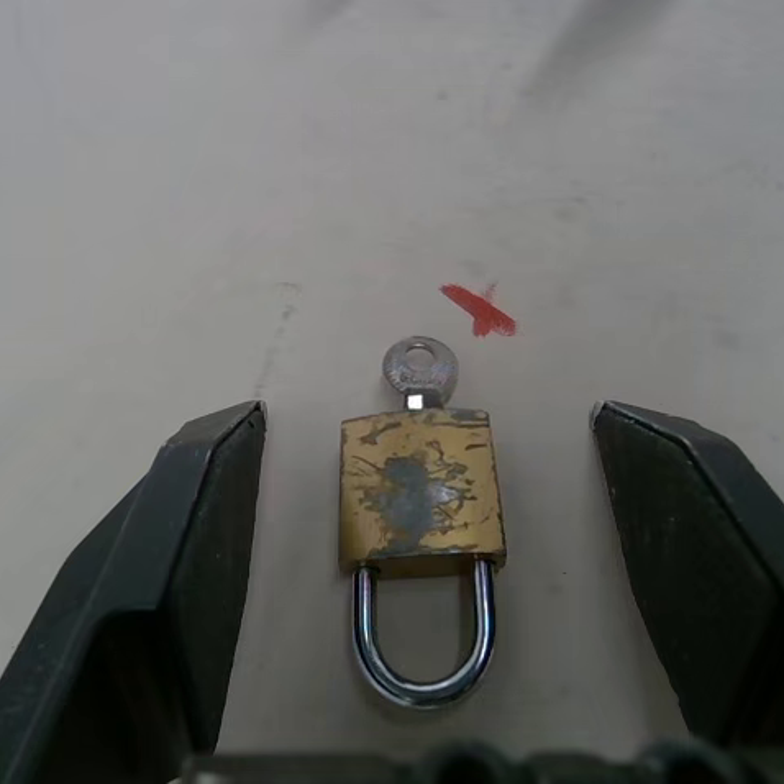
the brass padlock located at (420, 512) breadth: 0.022 metres
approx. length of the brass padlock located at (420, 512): 0.054 metres
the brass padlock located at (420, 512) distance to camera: 0.085 metres
